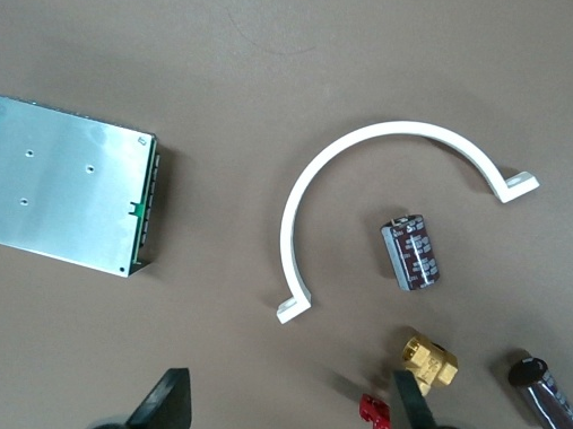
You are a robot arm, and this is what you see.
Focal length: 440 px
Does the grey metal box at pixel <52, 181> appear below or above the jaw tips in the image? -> above
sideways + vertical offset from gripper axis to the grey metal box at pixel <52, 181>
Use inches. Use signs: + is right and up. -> [-6.5, +3.4]
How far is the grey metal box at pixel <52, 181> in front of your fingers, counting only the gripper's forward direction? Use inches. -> 5.1
